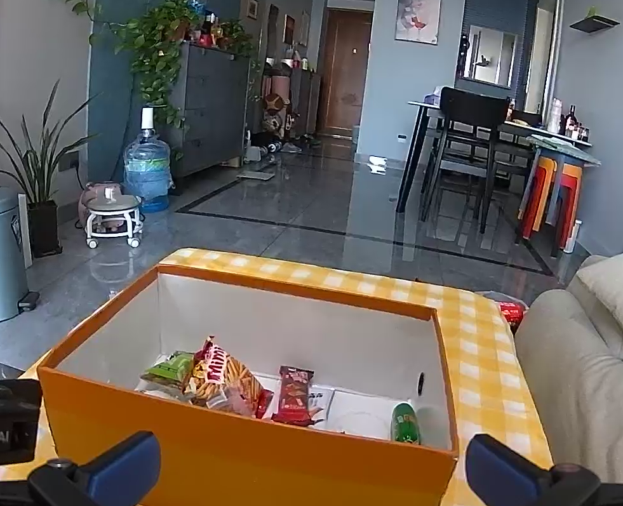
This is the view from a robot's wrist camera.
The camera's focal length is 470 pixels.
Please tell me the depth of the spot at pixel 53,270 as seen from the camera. 167.3 centimetres
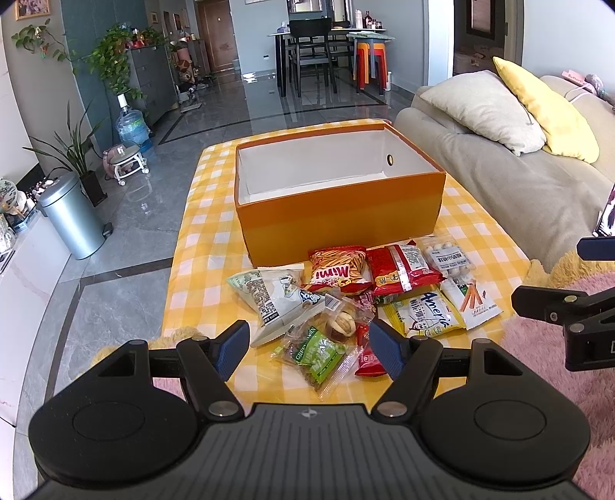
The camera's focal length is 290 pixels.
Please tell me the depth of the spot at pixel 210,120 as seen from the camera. 238.6 centimetres
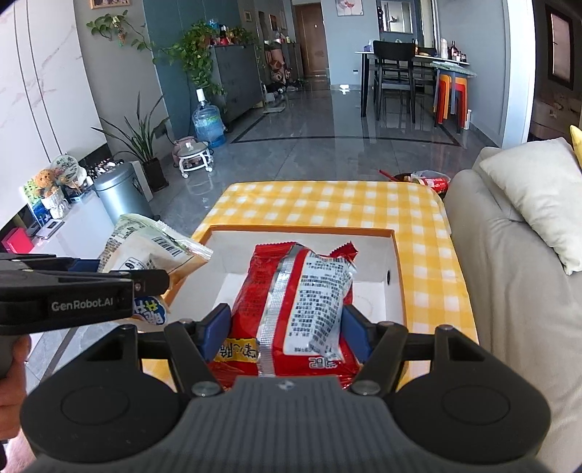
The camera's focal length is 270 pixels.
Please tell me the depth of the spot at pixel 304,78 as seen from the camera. 480.9 centimetres
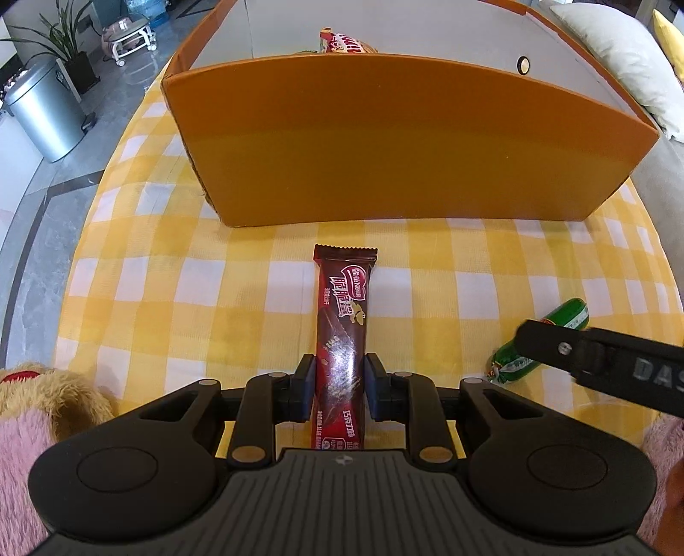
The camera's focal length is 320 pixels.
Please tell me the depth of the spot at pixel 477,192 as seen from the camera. 17.7 centimetres
